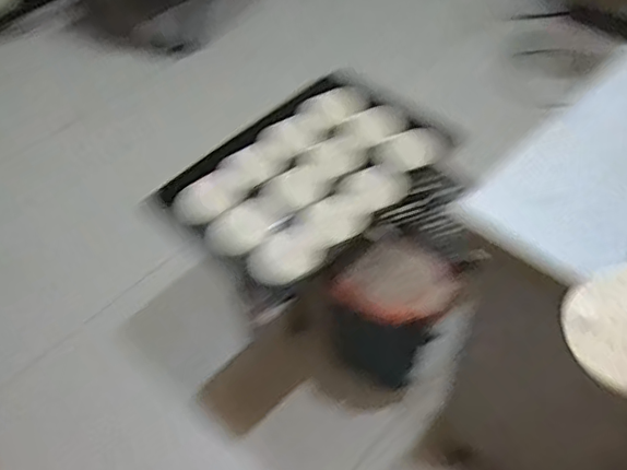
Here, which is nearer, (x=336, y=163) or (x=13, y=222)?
(x=336, y=163)

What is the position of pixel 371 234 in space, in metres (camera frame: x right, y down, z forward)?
(0.132, -0.001, 1.375)

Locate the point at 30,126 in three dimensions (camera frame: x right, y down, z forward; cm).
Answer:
(-117.7, -45.1, 253.3)

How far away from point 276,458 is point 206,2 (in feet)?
5.190

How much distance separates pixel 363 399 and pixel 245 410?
0.894 ft

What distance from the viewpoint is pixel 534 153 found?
2.617 ft

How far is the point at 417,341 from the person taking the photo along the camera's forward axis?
140.1cm

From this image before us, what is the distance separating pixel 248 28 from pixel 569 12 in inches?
43.91

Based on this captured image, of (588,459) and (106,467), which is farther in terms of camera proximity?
(106,467)

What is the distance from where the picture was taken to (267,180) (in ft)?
4.249

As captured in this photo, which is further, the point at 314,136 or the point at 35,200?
the point at 35,200

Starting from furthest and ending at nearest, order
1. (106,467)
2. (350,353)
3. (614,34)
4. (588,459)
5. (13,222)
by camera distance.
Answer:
(13,222) > (614,34) > (350,353) > (106,467) > (588,459)

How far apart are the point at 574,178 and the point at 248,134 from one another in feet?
2.432

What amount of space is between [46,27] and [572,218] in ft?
7.853

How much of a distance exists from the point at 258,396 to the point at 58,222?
158.1cm

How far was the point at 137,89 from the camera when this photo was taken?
2046mm

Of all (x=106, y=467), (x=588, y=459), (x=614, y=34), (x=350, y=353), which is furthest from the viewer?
(x=614, y=34)

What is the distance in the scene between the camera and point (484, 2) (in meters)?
2.069

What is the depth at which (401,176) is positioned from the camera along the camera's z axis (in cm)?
128.2

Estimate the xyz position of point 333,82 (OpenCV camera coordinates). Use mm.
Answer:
(45, -336, 1346)

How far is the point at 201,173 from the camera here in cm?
129.3

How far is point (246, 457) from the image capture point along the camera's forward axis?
1362 mm

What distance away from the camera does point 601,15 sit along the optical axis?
1765mm
